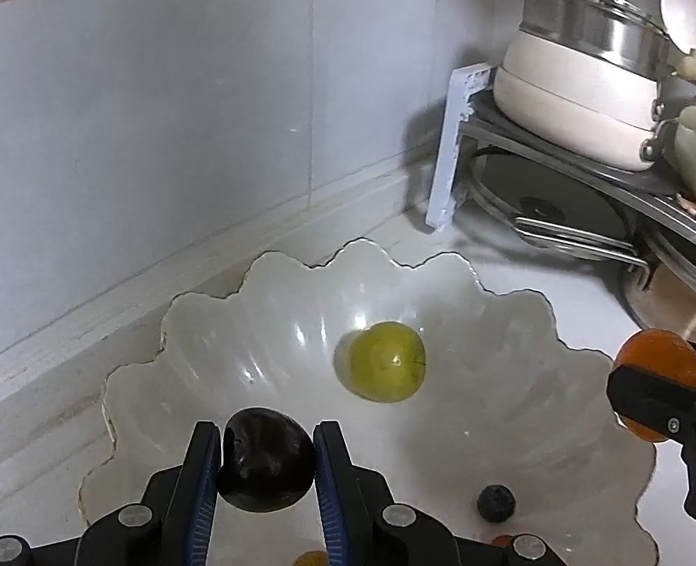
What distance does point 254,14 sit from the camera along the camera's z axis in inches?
9.14

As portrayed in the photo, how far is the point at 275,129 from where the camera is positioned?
296 mm

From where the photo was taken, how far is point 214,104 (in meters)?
0.244

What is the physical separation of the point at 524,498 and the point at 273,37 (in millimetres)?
323

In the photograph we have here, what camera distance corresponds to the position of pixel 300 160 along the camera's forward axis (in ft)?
1.090

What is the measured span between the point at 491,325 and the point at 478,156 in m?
0.295

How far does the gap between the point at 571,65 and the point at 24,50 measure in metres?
0.369

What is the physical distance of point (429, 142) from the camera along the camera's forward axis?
1.592ft

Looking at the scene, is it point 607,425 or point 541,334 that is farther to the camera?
point 541,334

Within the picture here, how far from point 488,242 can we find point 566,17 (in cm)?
24.6

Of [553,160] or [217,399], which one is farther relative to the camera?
[553,160]

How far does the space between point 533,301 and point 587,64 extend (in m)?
0.204

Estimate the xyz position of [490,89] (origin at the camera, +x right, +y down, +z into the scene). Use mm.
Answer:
(152, -197, 399)

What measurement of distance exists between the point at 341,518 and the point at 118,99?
22.0cm

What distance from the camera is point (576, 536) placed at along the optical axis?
0.599 feet

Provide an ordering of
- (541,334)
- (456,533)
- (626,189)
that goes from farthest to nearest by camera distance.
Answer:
(626,189)
(541,334)
(456,533)

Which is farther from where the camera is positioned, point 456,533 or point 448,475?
point 448,475

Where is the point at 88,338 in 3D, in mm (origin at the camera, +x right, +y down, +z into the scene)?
(-159, 33, 233)

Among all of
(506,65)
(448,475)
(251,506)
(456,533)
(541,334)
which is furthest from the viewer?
(506,65)

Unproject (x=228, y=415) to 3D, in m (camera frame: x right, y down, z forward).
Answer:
(-0.066, 0.074, 0.229)

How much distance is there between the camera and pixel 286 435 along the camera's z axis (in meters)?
0.108

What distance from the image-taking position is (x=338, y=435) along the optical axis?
109 millimetres

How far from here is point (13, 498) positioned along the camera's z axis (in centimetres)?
18.0
